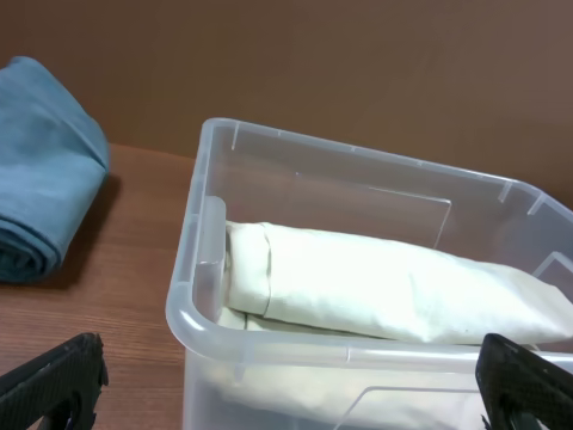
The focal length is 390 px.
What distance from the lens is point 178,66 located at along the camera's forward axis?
53.0 centimetres

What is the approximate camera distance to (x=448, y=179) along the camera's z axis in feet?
1.384

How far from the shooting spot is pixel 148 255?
379 millimetres

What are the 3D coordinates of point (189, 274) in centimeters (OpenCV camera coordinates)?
(-4.2, 2.6, 16.9)

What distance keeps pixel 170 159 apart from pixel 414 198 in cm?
35.4

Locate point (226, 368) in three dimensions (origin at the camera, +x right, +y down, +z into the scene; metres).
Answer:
(-0.023, 0.058, 0.147)

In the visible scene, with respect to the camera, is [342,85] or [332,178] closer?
[332,178]

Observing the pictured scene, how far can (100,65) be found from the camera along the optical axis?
1.711 ft

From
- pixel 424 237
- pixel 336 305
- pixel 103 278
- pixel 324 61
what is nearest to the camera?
pixel 336 305

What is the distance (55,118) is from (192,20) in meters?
0.215

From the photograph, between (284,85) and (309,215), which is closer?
(309,215)

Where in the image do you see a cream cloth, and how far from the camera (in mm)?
(389,281), 321 mm

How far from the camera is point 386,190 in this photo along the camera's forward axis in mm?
420

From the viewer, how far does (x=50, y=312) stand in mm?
293

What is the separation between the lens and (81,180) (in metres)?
0.383

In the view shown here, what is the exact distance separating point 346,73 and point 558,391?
21.34 inches

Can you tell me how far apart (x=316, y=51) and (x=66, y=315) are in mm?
439

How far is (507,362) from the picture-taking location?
3.19 inches
